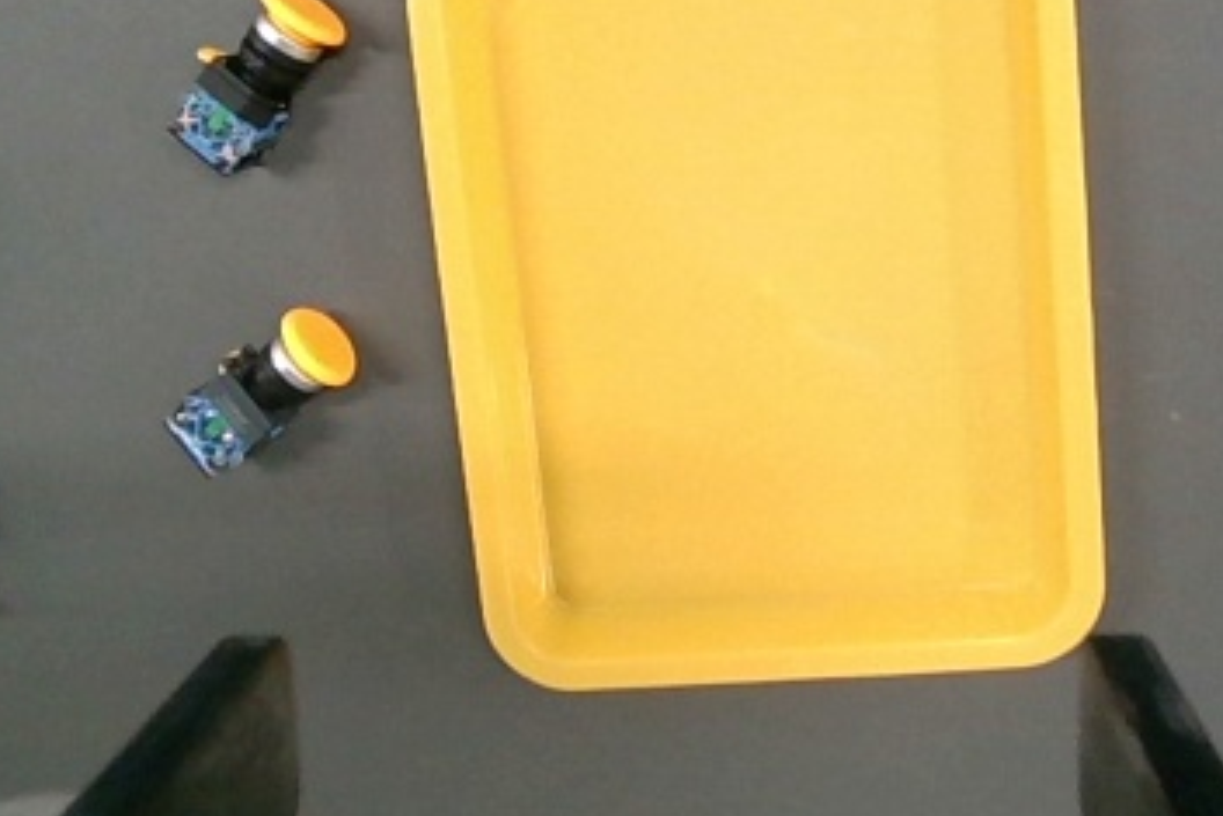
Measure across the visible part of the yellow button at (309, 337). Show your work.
Actual size ≈ 3.9 cm
Endpoints: (286, 314), (350, 378)
Size in the image = √((350 − 286)² + (378 − 314)²) = 91 px
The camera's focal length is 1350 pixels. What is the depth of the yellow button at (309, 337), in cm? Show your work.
Depth = focal length × actual size / size in the image = 1350 × 3.9 / 91 = 57.9 cm
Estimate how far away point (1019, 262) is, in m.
0.57
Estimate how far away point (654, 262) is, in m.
0.58
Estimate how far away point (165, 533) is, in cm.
61.7
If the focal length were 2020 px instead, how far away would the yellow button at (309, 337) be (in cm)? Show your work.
Depth = focal length × actual size / size in the image = 2020 × 3.9 / 91 = 86.6 cm
